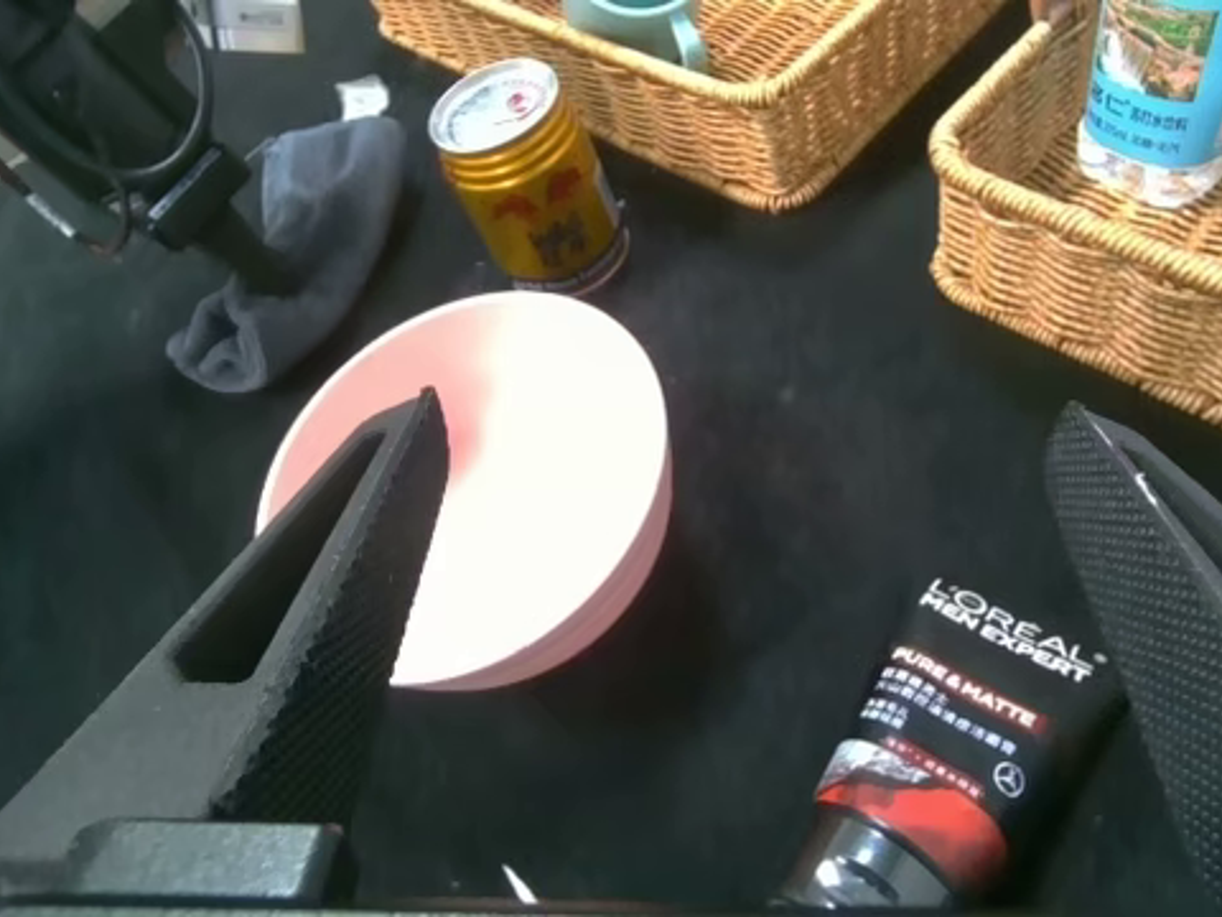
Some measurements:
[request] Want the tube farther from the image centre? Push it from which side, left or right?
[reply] Left.
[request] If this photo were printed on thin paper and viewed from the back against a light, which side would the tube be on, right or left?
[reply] Left.
